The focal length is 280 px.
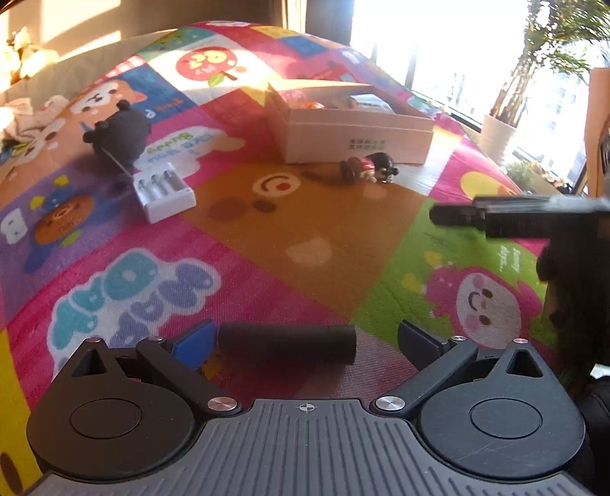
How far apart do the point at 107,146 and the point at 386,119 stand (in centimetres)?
33.3

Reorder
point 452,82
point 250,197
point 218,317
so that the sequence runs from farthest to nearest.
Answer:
point 452,82 → point 250,197 → point 218,317

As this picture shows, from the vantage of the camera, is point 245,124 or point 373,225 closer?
point 373,225

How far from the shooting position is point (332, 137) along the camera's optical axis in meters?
0.31

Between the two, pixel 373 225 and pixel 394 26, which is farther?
pixel 394 26

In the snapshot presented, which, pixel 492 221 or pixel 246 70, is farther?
pixel 246 70

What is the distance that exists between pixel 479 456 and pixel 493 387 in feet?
0.09

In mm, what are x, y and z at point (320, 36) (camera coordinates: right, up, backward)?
(66, 963, -1009)

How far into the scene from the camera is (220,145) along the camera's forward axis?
1.155 feet

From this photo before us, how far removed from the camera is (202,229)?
0.23 metres

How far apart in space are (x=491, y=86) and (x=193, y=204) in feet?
9.19

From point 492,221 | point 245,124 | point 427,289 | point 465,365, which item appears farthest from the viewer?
point 245,124

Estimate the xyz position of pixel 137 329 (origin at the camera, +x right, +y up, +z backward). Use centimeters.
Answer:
(-10.7, -4.9, -15.4)

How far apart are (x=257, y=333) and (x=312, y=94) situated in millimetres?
411

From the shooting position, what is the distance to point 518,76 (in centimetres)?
120.4

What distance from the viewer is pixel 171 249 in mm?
207

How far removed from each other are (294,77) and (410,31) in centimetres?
285.4

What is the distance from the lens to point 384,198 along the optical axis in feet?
0.93

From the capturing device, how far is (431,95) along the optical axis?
96.82 inches

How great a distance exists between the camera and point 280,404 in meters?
0.06

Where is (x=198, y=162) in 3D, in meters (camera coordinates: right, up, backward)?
(-0.128, 0.106, -0.314)

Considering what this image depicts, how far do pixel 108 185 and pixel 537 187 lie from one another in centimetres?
216.8

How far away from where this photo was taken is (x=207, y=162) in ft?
1.03
